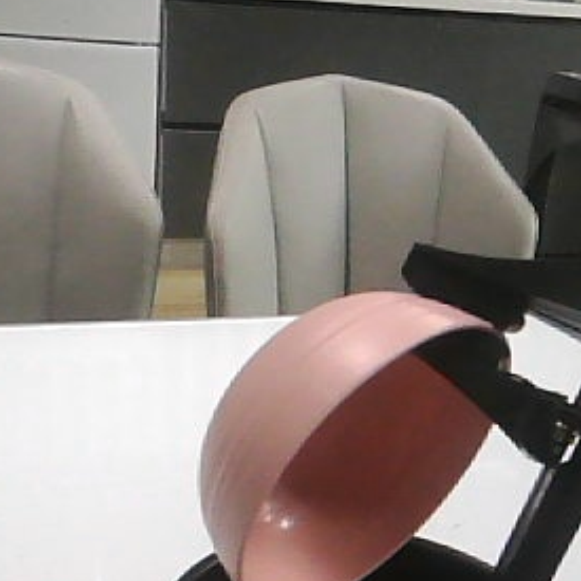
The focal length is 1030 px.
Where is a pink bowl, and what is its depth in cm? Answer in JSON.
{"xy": [334, 444], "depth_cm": 42.2}
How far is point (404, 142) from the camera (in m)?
1.458
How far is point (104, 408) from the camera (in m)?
0.784
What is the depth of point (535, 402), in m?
0.339
